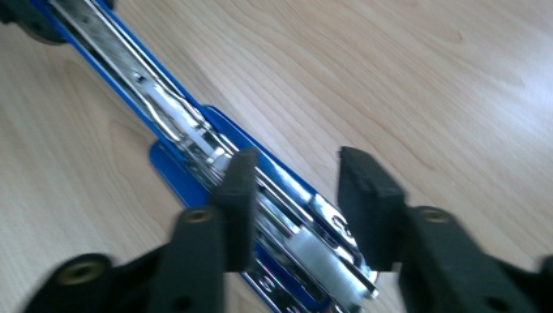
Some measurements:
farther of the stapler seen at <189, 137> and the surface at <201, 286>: stapler seen at <189, 137>
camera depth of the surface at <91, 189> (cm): 15.8
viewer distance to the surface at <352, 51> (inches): 7.7
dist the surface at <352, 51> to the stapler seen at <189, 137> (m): 0.128
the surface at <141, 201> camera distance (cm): 15.6
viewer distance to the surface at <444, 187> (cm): 16.2
